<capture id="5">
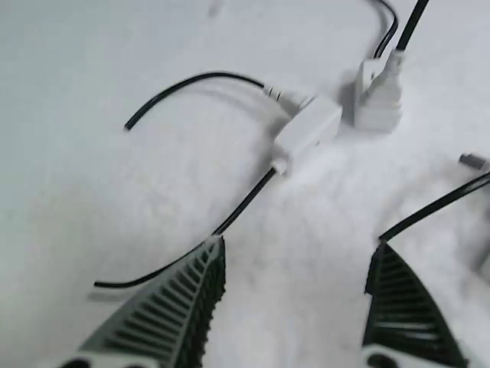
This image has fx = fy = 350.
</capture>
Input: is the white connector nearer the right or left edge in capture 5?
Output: right
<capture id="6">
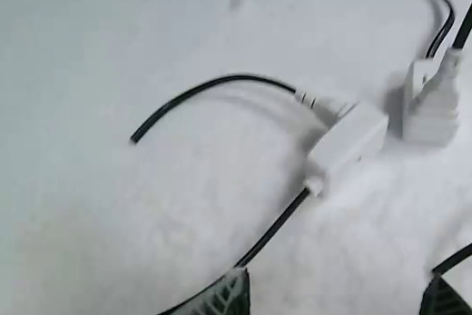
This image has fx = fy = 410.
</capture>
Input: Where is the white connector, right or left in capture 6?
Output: right
